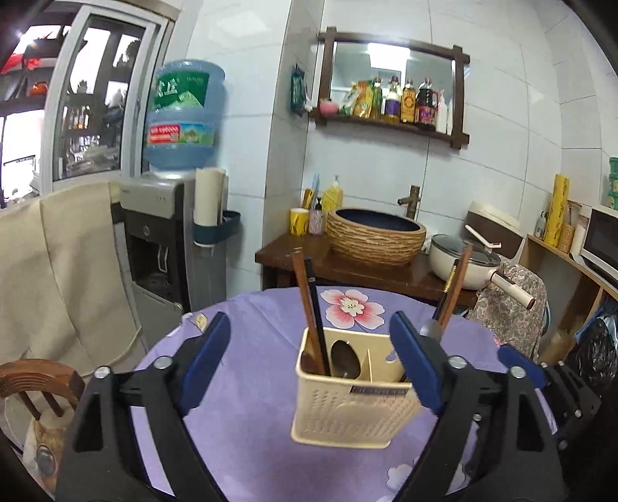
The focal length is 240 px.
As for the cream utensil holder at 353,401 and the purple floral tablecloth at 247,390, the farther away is the purple floral tablecloth.
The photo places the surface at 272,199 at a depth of 0.89m.
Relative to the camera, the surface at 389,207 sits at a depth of 1.09m.
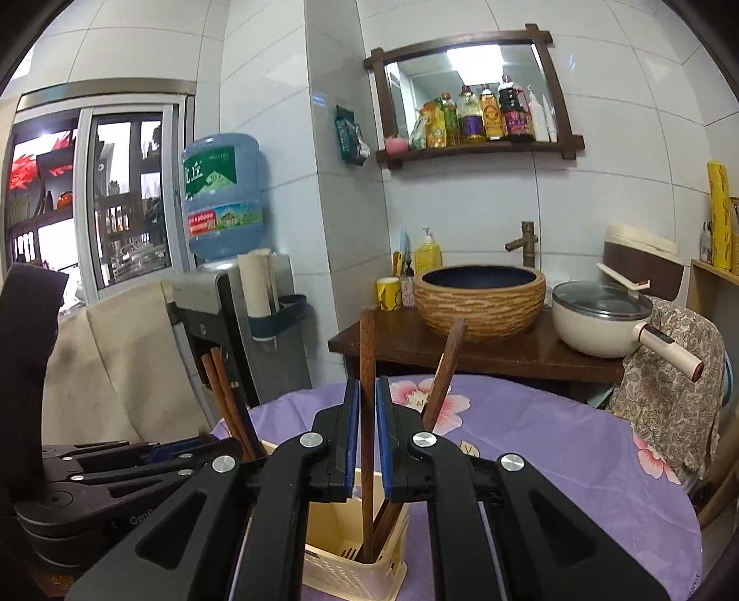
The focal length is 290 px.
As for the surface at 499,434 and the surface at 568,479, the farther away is the surface at 499,434.
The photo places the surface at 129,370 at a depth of 0.67m.
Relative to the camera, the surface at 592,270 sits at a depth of 0.78m.
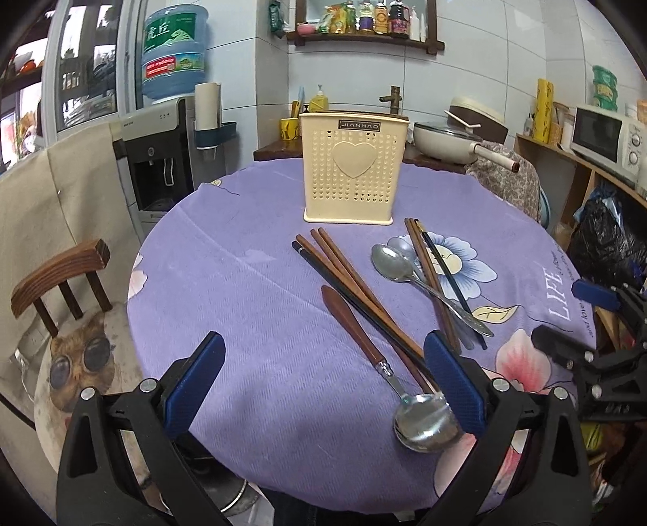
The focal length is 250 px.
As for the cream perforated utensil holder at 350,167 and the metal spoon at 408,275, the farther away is the cream perforated utensil holder.
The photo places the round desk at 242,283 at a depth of 0.25m.
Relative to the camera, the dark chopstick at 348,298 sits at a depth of 0.23m.
